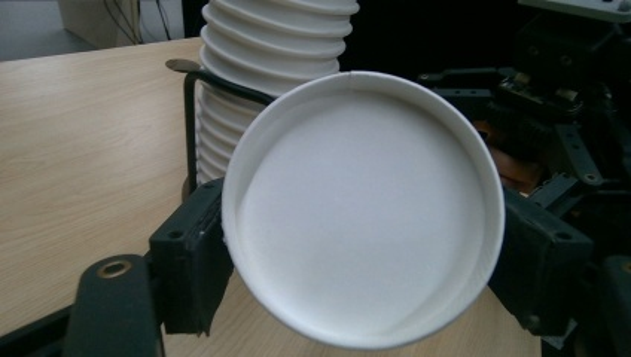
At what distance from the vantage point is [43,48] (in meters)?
1.463

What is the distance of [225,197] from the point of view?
75 millimetres

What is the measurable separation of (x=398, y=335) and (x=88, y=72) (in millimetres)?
469

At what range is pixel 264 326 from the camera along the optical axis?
21.0 centimetres

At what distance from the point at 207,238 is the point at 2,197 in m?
0.258

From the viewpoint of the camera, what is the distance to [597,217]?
16.6cm

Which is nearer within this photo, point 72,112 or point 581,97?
point 581,97

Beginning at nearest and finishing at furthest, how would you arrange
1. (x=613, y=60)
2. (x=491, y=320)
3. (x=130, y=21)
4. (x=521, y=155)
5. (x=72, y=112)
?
1. (x=613, y=60)
2. (x=521, y=155)
3. (x=491, y=320)
4. (x=72, y=112)
5. (x=130, y=21)

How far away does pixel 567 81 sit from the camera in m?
0.178

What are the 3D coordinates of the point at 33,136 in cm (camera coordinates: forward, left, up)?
(28.8, 25.4, 3.8)

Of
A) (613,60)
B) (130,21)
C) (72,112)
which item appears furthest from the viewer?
(130,21)

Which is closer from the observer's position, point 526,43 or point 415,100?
point 415,100

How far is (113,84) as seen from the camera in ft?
1.267

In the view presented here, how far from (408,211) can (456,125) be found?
24 millimetres

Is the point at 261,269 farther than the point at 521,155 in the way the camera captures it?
No

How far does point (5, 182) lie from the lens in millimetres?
244

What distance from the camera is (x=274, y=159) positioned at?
0.271 ft

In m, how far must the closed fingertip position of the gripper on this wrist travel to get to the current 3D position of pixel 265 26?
0.106

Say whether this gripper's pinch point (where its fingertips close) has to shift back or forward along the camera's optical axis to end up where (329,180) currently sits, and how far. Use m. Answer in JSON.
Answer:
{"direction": "back", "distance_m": 0.032}

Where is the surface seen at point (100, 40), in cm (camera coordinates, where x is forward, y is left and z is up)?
(154.8, 104.1, 66.7)

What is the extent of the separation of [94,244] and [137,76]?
26.9 cm

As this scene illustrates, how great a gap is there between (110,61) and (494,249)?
1.647 ft

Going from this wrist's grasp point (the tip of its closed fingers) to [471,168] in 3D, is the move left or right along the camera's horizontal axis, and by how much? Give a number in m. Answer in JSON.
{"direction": "right", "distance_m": 0.029}

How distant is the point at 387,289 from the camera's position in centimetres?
7.5

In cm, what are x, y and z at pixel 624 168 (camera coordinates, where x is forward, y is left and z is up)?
(15.9, -15.3, 0.5)

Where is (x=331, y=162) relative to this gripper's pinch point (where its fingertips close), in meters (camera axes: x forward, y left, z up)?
(-0.031, 0.006, 0.011)
